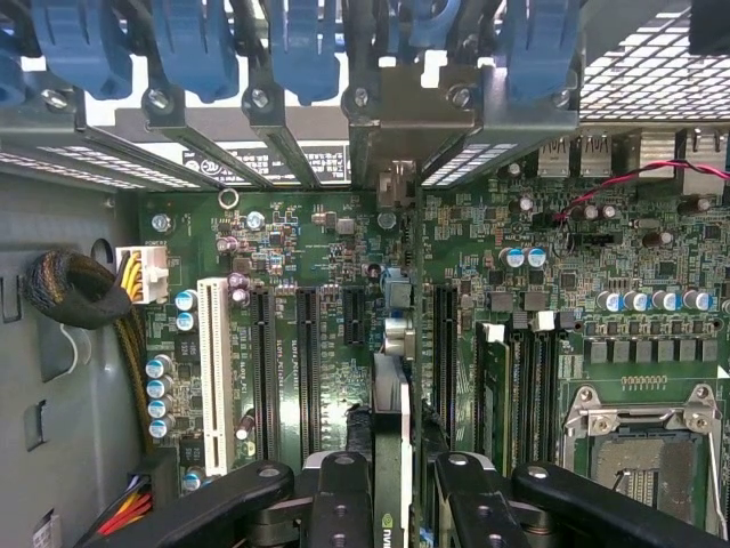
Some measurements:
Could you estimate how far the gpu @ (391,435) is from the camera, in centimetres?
12.6

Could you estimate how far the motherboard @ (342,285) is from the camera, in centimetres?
20.2

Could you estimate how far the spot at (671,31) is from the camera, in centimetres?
9.3

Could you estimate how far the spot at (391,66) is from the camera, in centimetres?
8.9

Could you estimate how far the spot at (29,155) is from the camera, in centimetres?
11.1

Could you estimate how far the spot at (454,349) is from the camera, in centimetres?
20.2

